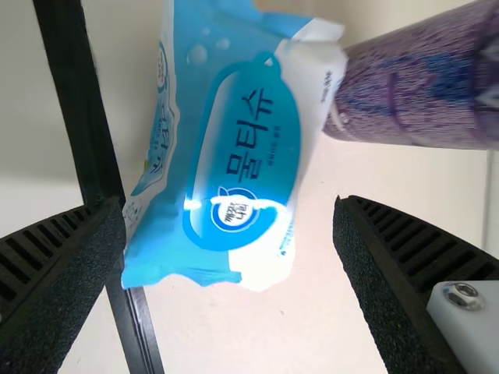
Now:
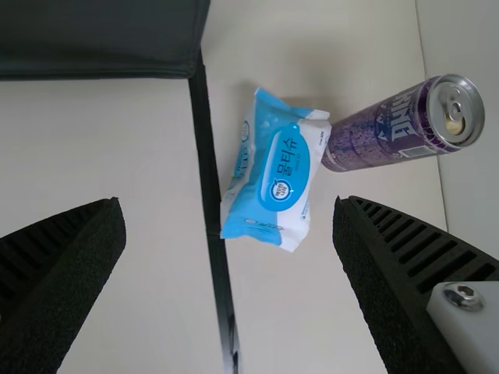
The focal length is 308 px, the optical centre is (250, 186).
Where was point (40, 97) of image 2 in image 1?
out of view
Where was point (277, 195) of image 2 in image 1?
[228, 220]
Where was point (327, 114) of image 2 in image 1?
[339, 28]
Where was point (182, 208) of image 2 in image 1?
hidden
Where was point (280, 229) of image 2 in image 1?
[237, 272]
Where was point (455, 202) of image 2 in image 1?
out of view
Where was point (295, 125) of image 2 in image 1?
[269, 58]
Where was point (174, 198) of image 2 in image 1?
[21, 212]
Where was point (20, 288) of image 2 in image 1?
on the gripper
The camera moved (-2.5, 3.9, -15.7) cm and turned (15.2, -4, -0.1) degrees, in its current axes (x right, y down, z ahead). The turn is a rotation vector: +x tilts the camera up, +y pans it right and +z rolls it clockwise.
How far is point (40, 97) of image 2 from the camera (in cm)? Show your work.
Same point in image 1: out of view, so can't triangulate
Estimated depth ≈ 27.3 cm
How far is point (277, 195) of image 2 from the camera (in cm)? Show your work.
Same point in image 1: (228, 220)
Lens distortion: small
Corrected for the turn = (228, 220) rotated by (-15.2, 4, 0.1) degrees = (249, 307)
Parallax in y = 307 − 195 = 112 px
Pixels from centre = 307 − 186 = 121 px
Depth = (focal length × move down − pixels from centre × move ahead) / parallax = (308 × 3.9 − 121 × (-15.7)) / 112 = (1201.2 − (-1899.7)) / 112 = 3100.9 / 112 = 27.7 cm
